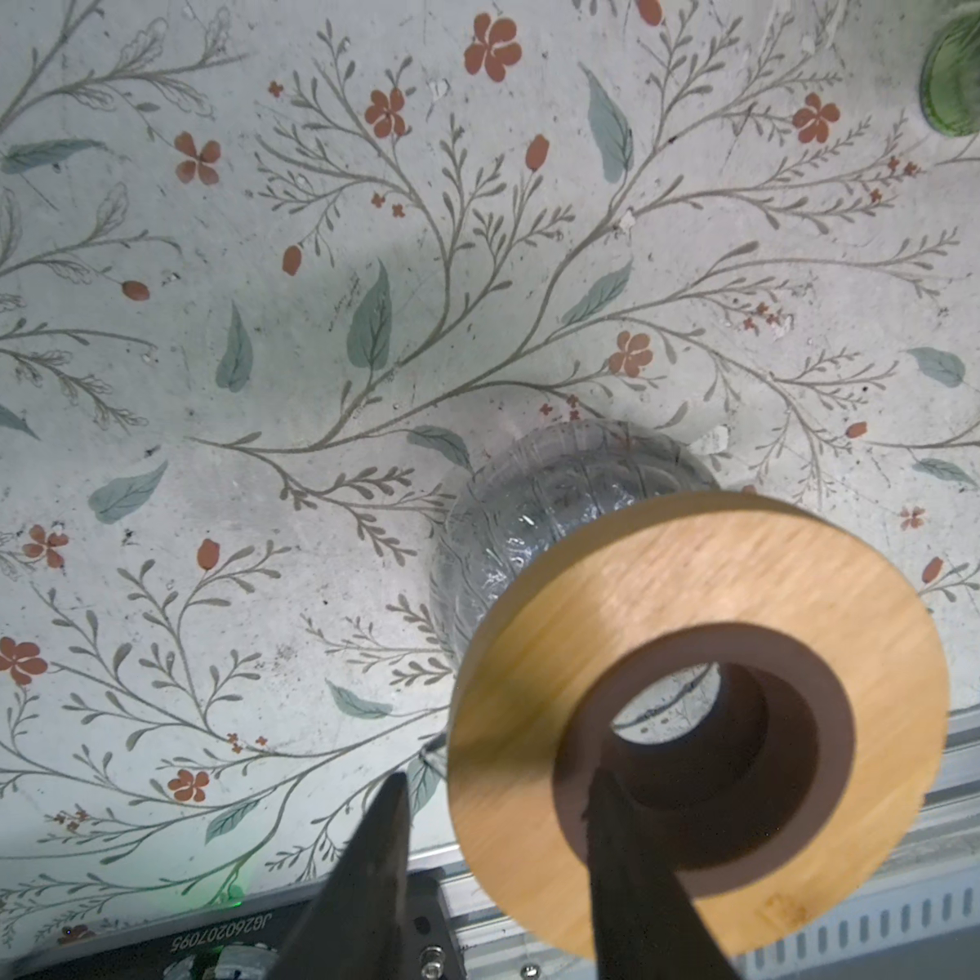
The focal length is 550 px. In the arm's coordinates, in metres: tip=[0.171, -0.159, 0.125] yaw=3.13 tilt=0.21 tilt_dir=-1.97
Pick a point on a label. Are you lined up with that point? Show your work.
Label: pixel (221, 942)
Spot straight below the gripper: (487, 766)
Error right in the image ≈ -0.111 m
Error up in the image ≈ -0.172 m
Image right, in the arm's axes = (cos(yaw), sin(yaw)) = (cos(3.13), sin(3.13)) = (-1.000, 0.012)
Image up, in the arm's axes = (-sin(yaw), cos(yaw)) = (-0.012, -1.000)
Move = error right × image right + error up × image up = -0.111 × (-1.000, 0.012) + (-0.172) × (-0.012, -1.000) = (0.113, 0.171) m
New position = tip + move = (0.171, -0.159) + (0.113, 0.171) = (0.284, 0.012) m
Length of the move = √(0.113² + 0.171²) = 0.205 m
Lined up (within 0.02 m)? 0.205 ≥ 0.02, so no
